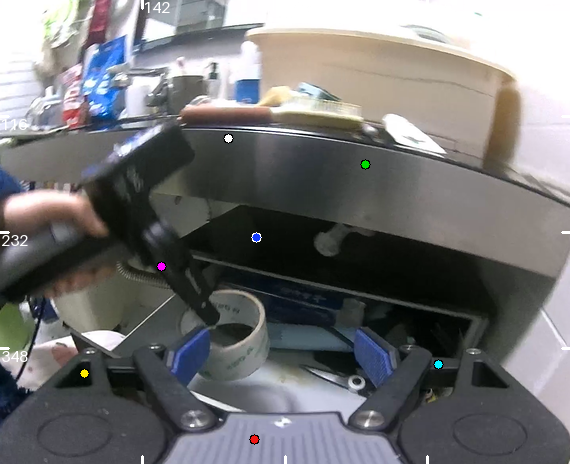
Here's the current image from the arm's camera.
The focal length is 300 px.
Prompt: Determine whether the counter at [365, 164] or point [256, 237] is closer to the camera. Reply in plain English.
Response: The counter at [365, 164] is closest.

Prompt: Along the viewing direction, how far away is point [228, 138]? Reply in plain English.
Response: Point [228, 138] sits about 26.8 centimetres away.

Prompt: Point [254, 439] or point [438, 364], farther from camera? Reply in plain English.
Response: My answer is point [438, 364].

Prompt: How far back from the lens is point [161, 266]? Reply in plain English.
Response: Depth: 19.7 centimetres.

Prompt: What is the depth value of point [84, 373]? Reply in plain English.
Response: Looks like 6.7 centimetres.

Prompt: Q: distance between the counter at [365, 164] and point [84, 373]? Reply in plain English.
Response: Around 23.8 centimetres, point to point.

